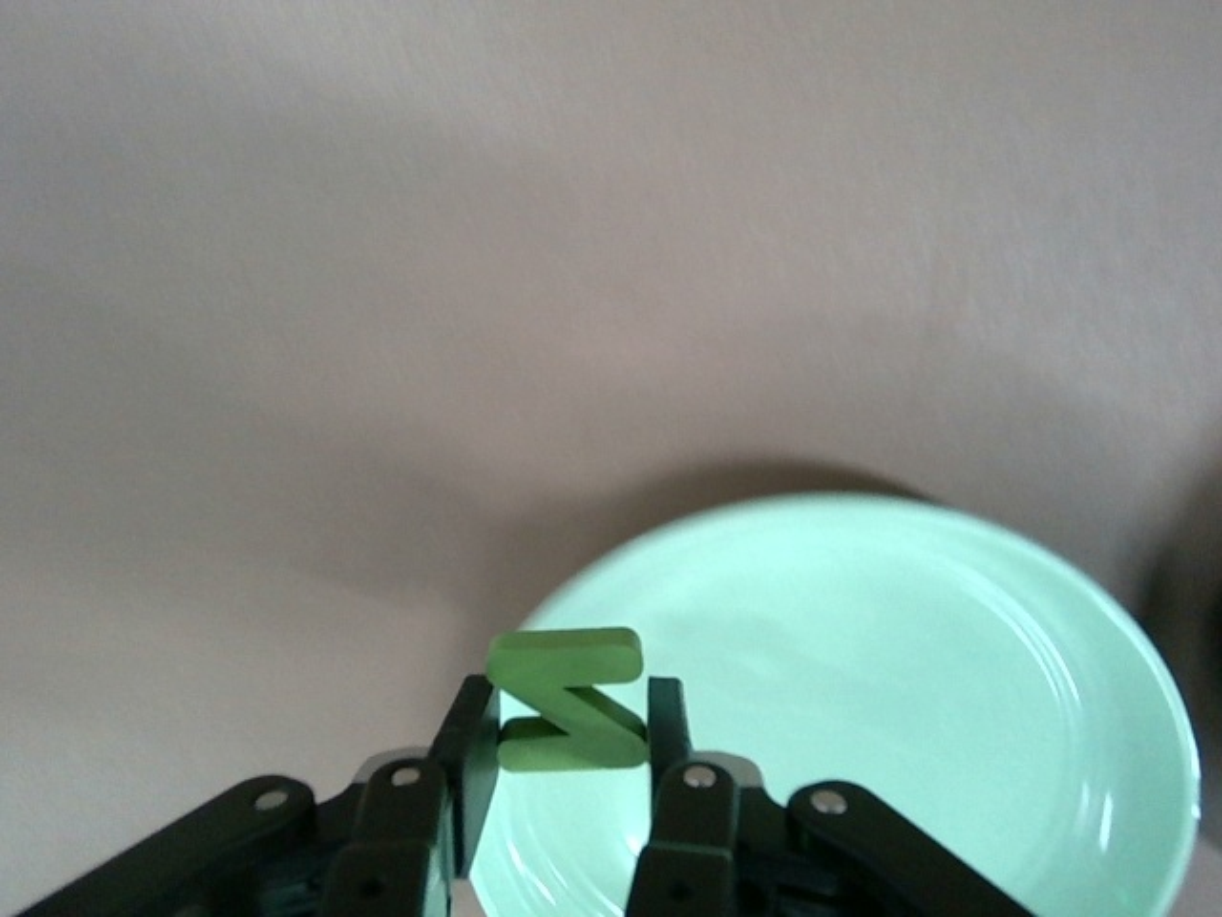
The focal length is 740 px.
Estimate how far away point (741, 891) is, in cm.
10.6
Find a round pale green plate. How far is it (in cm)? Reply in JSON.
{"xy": [898, 648], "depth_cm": 20.8}
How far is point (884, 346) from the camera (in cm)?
18.9
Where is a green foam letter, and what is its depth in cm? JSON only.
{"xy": [548, 669], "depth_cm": 15.2}
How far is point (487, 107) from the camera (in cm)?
17.8
